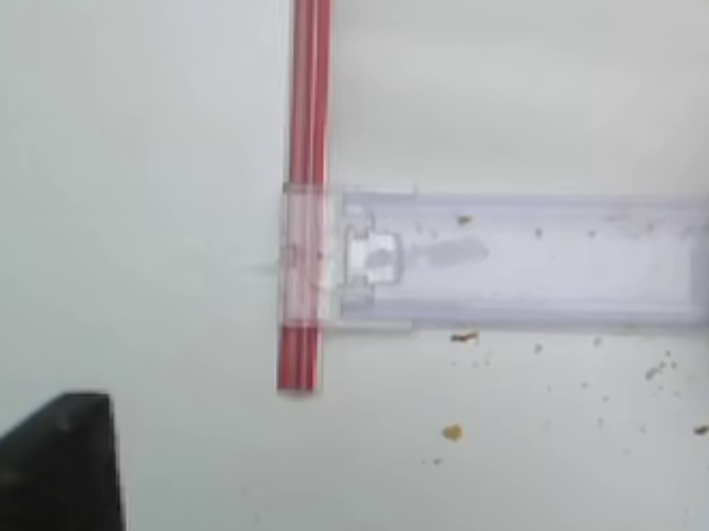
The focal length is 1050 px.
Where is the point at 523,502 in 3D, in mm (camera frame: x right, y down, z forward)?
(45, 63, 281)

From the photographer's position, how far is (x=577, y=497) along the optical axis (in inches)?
11.02

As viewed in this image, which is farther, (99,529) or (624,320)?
(624,320)

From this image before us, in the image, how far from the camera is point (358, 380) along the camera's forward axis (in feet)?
0.940

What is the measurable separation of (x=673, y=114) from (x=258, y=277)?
12.5 centimetres

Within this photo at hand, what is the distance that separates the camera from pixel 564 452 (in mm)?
281

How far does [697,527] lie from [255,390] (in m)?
0.123

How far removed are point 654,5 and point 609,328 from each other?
0.093 m

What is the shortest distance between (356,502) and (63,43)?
0.497 feet

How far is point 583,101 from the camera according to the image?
0.291m

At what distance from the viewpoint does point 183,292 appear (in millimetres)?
292

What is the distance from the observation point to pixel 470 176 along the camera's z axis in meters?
0.291

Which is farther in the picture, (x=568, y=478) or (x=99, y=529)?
(x=568, y=478)

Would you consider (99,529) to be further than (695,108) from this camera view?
No

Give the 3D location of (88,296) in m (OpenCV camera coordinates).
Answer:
(-0.072, 0.008, 0.293)

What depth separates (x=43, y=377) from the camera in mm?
291

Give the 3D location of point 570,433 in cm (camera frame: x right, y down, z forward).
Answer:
(5.8, 4.5, 28.2)

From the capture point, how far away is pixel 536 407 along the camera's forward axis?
0.283 m

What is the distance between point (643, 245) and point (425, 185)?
2.47 inches

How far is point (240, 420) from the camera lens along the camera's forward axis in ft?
0.942

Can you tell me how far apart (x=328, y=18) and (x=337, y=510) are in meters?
0.136
